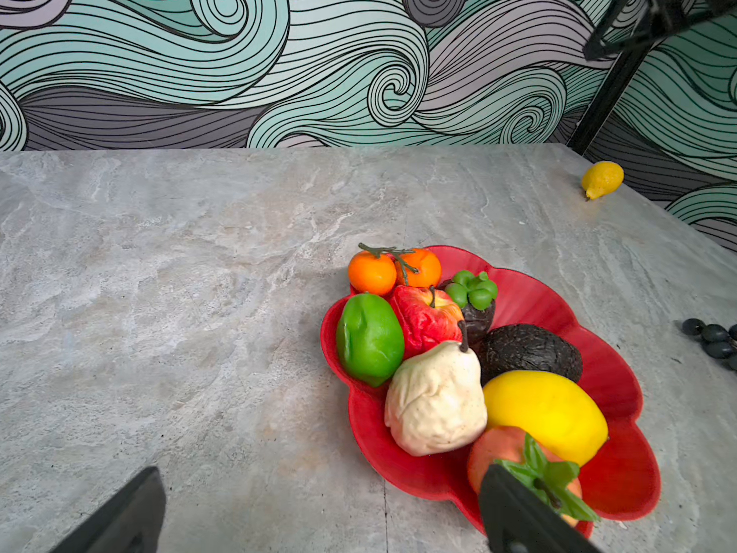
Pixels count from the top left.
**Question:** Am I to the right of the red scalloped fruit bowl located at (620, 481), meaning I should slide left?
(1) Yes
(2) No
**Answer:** (2)

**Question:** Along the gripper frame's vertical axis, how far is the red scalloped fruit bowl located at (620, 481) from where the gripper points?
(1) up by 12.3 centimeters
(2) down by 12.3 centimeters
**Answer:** (2)

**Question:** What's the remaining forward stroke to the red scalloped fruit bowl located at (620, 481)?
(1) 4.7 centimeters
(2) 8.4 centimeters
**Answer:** (2)

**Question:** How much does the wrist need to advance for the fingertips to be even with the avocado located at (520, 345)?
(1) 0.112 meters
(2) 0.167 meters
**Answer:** (2)

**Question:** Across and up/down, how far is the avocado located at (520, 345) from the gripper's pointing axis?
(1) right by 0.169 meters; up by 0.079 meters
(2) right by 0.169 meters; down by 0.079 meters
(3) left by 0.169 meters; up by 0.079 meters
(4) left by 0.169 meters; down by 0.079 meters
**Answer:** (2)

